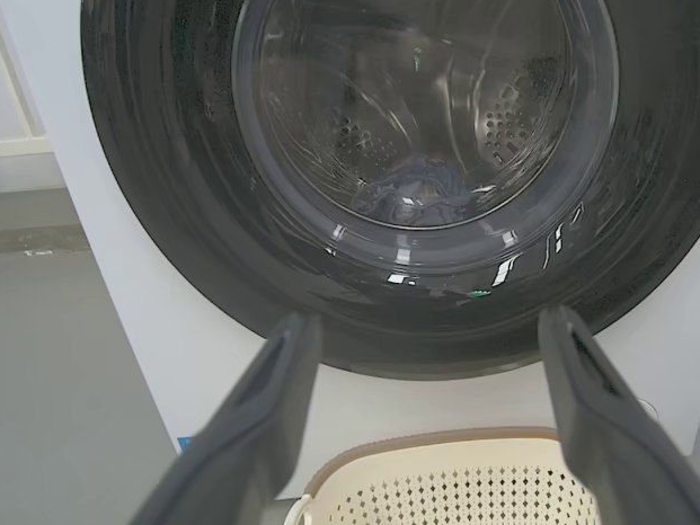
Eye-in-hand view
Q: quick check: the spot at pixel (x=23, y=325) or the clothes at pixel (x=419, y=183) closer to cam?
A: the clothes at pixel (x=419, y=183)
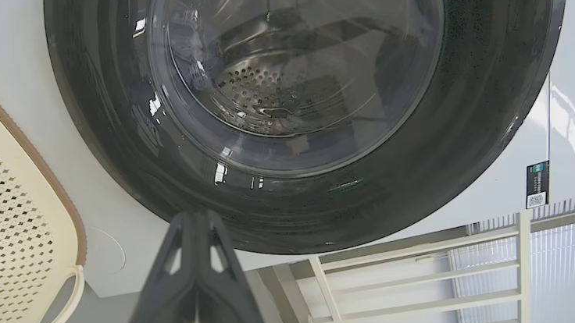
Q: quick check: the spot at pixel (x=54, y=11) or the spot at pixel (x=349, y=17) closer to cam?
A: the spot at pixel (x=54, y=11)
